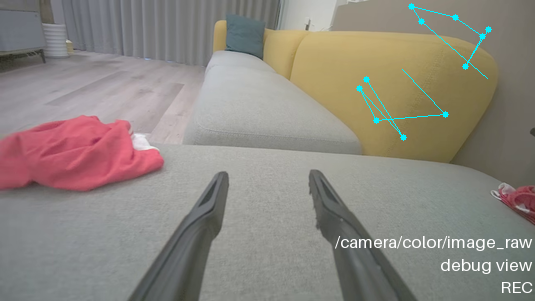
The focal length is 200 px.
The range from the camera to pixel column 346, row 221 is 72 mm.
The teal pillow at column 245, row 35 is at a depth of 2363 mm.
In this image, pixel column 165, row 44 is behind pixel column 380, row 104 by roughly 2385 mm.
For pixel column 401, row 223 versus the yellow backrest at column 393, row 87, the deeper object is the yellow backrest at column 393, row 87.
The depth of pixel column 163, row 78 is 2189 mm.
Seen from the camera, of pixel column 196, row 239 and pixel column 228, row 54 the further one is pixel column 228, row 54.
